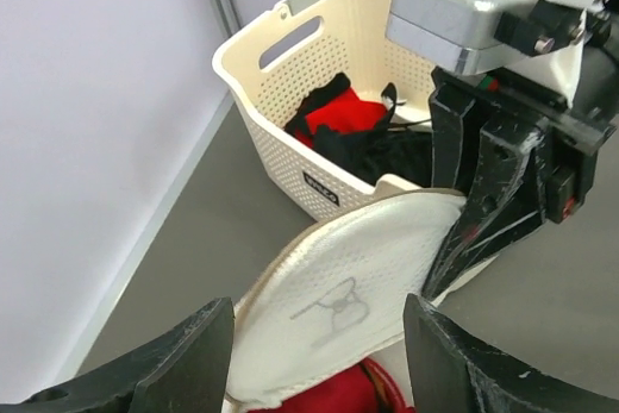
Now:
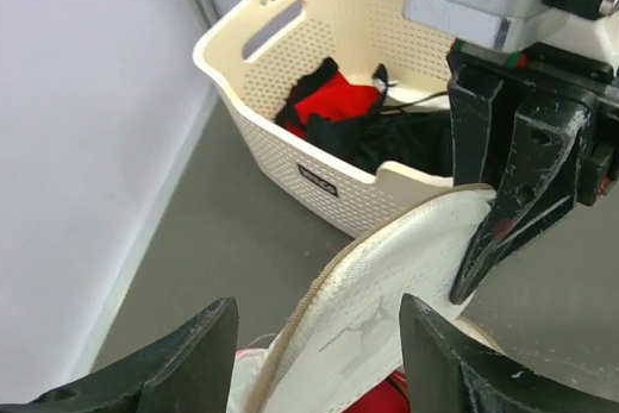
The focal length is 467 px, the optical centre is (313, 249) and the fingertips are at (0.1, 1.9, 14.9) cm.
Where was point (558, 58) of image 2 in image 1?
[524, 86]
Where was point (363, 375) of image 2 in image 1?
[335, 354]
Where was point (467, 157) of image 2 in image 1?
[444, 166]
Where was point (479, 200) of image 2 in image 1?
[449, 204]
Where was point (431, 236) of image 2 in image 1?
[401, 229]
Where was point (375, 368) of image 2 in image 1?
[347, 350]
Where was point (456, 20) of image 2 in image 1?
[426, 45]
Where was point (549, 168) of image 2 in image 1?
[508, 181]
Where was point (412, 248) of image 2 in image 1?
[382, 237]
